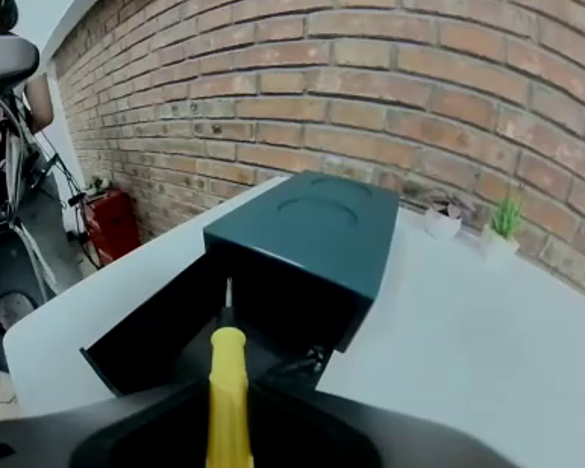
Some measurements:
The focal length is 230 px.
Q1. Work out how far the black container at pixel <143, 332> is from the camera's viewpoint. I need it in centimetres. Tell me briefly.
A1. About 13.1cm from the camera.

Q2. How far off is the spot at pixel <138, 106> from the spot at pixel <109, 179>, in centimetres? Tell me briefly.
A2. Roughly 59.1cm.

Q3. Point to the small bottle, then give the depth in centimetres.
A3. The camera can't see the small bottle from here.

